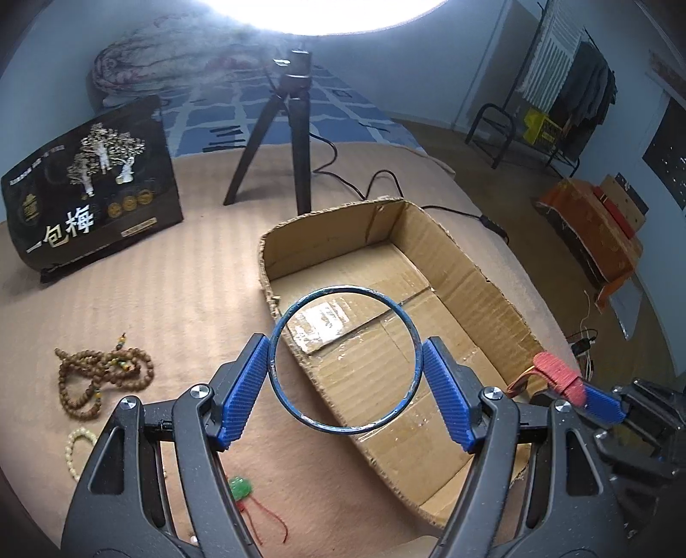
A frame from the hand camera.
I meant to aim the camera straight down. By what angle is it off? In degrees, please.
38 degrees
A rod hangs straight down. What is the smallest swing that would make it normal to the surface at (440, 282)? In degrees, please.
79 degrees
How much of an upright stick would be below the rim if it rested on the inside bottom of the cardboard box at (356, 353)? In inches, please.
2 inches
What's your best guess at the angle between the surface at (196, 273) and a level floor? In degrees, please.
0 degrees
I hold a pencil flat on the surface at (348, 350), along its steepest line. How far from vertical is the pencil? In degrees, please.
86 degrees
